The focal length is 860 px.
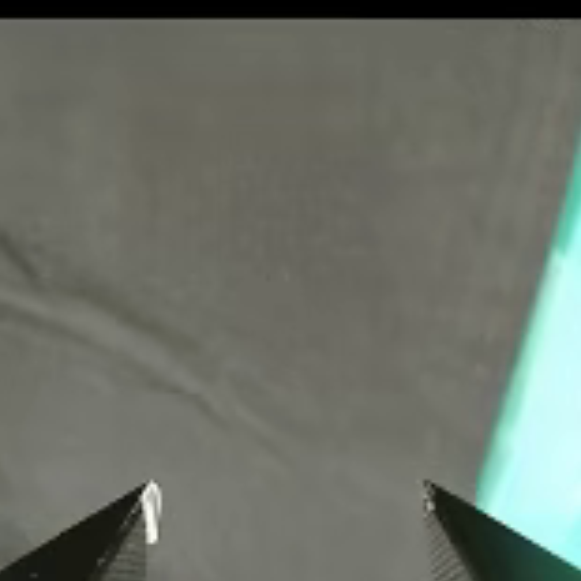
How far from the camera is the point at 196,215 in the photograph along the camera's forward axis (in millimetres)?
302

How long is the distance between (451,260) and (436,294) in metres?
0.012

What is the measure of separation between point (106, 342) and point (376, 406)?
109 mm

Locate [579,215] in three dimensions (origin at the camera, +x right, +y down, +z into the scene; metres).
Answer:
(0.083, -0.021, 0.258)

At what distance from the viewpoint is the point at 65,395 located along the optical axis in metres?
0.350

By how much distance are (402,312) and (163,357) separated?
96 millimetres

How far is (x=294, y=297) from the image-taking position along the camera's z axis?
0.299 m

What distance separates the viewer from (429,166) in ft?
0.883

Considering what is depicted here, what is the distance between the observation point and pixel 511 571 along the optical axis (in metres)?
0.121

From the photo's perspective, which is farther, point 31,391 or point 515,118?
point 31,391

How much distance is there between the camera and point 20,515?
0.382 metres

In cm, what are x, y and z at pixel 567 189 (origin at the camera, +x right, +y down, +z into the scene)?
(7.9, -2.9, 25.7)

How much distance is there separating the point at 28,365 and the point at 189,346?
0.259 ft

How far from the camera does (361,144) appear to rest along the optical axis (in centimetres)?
27.5

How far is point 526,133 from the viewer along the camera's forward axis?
0.841 ft

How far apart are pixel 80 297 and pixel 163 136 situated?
0.074 meters

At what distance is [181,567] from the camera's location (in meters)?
0.356

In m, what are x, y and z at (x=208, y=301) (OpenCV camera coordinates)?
(-0.030, 0.004, 0.311)

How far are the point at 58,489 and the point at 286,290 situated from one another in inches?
5.93
